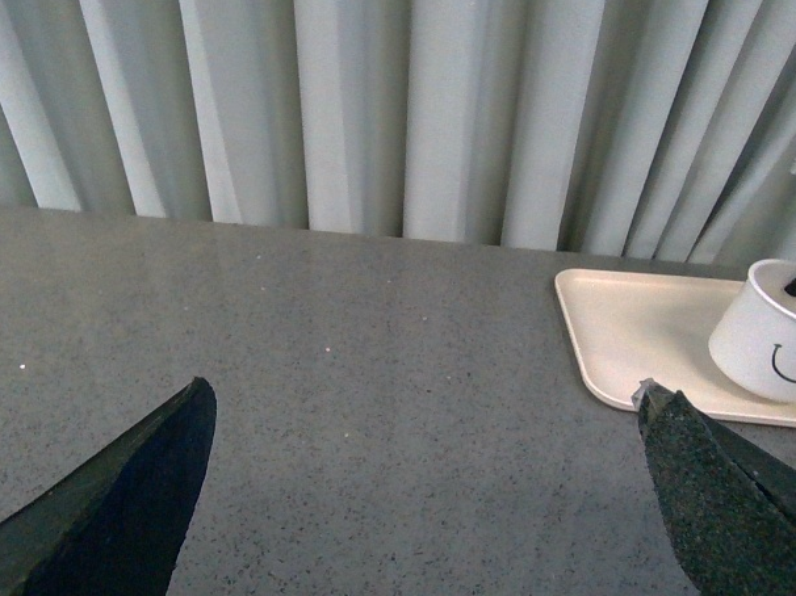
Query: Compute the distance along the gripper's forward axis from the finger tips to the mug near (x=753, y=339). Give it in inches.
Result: Roughly 9.9in.
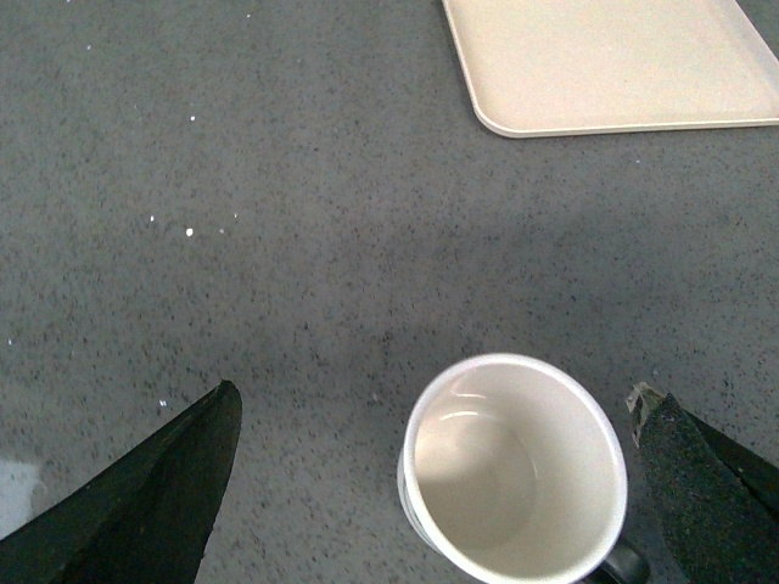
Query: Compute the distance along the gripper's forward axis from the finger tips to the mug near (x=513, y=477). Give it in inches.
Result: Roughly 4.1in.
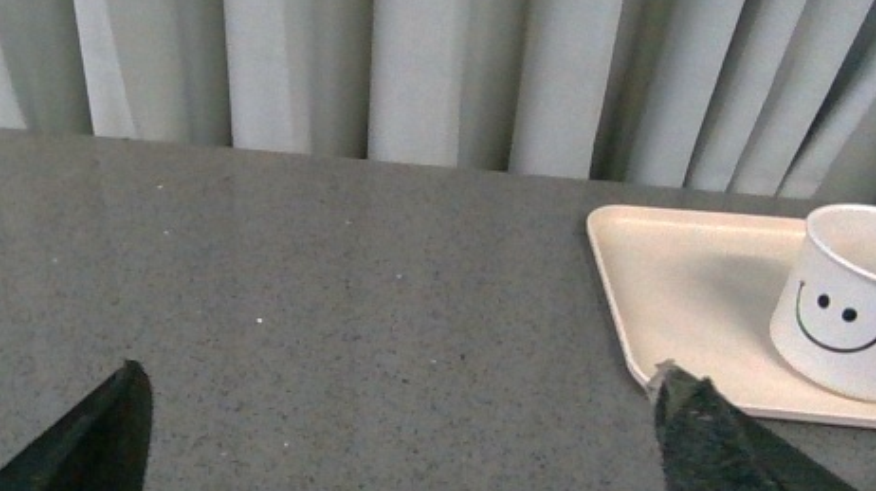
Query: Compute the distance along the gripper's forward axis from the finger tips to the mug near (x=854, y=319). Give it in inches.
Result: Roughly 10.1in.
